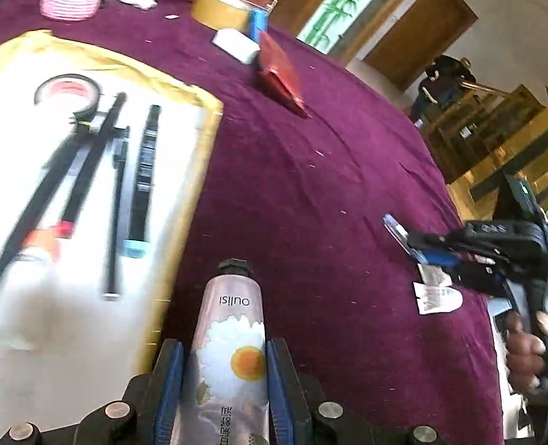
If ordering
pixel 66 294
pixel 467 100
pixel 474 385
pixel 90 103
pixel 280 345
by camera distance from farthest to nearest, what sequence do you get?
pixel 467 100 → pixel 474 385 → pixel 90 103 → pixel 66 294 → pixel 280 345

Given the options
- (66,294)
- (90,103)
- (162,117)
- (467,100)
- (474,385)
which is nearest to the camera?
(66,294)

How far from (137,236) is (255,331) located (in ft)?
0.330

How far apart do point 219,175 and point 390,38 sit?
16.053 ft

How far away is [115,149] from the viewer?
0.684 feet

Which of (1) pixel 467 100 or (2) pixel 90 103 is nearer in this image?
(2) pixel 90 103

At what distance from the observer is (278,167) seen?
325mm

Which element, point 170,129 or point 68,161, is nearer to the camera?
point 68,161

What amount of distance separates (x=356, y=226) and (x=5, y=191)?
324 mm

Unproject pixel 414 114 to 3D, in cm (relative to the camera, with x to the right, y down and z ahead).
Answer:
(151.6, -117.4, 309.2)

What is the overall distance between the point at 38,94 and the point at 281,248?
0.234 m

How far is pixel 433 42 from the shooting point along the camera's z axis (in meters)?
3.855

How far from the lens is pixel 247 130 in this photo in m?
0.331

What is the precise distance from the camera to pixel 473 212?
203.1cm

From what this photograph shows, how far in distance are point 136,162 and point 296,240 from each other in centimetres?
14.7

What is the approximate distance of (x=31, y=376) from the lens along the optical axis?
0.111 m

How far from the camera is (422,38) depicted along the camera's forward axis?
3.837 m

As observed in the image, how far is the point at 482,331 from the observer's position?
430 mm

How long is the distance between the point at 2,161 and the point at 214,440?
0.206m

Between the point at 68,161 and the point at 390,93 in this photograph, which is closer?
the point at 68,161

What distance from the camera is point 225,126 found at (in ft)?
1.032

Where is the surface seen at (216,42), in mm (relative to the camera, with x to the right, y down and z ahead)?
(-73, -266, 418)

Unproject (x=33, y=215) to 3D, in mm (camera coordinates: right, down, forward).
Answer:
(-139, -9, 152)
